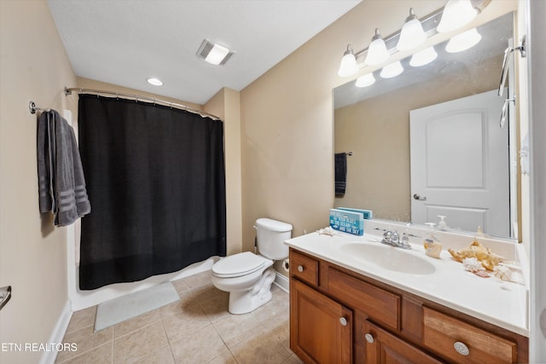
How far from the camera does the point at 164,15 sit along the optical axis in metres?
1.37

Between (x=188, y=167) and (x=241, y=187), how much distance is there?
0.68 m

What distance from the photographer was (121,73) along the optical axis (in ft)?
6.75

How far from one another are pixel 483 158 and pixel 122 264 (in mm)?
2757

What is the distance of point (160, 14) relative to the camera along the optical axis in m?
1.36

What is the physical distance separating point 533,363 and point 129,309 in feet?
7.82

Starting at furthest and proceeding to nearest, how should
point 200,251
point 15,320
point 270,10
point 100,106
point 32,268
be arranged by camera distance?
point 200,251 > point 100,106 > point 270,10 > point 32,268 > point 15,320

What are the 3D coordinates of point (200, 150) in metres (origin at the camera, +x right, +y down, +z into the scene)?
(-0.84, -0.37, 2.33)

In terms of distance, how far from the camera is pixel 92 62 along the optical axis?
1854 millimetres

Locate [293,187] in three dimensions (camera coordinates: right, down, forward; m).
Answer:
(0.19, 0.06, 1.86)

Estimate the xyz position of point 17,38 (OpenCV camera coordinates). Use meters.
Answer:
(-1.17, -0.66, 0.91)

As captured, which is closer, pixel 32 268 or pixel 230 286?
pixel 32 268

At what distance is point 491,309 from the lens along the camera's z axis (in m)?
0.57

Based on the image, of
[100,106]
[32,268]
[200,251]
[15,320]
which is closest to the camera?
[15,320]

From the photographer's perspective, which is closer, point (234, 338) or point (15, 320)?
point (15, 320)

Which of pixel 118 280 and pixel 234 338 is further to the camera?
pixel 118 280

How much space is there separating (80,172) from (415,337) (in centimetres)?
209

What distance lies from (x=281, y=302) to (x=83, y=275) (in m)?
1.76

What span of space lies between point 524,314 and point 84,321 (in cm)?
259

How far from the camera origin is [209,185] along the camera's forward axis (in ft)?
7.87

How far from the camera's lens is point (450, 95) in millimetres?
1034

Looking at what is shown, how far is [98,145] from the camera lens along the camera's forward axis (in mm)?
1785

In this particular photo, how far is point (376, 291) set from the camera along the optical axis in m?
0.79
